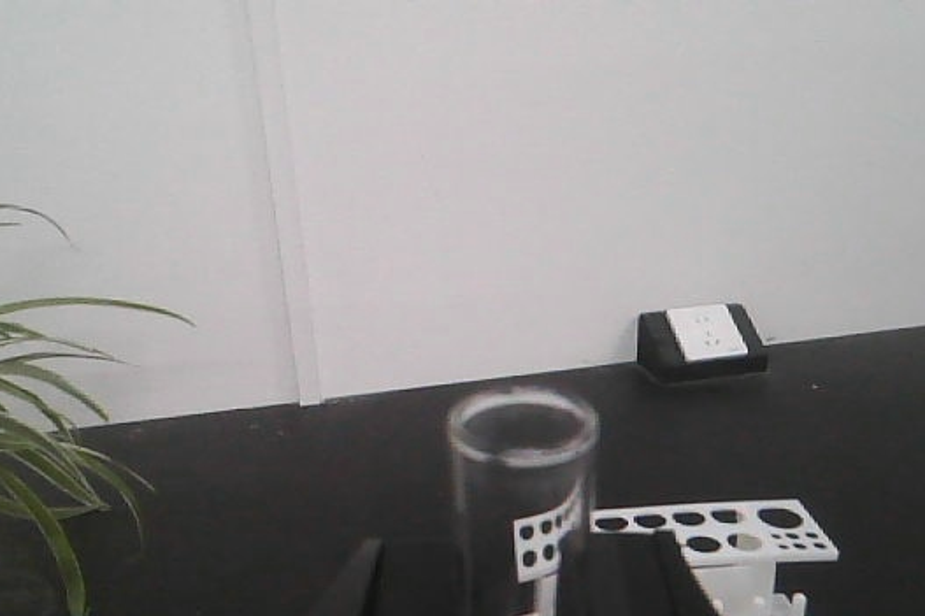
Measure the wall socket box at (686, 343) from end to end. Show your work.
True span ≈ 15.3 cm
Edges: (638, 349), (757, 336)
Span in pixels = √((757 − 638)² + (349 − 336)²) = 120 px
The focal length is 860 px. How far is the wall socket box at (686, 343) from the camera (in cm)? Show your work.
Depth = focal length × true span ÷ span in pixels = 860 × 15.3 ÷ 120 = 109.7 cm
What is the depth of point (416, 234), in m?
1.025
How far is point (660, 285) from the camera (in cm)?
113.7
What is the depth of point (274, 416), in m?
1.017
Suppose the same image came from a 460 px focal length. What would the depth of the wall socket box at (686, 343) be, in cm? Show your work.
Depth = focal length × true span ÷ span in pixels = 460 × 15.3 ÷ 120 = 58.6 cm
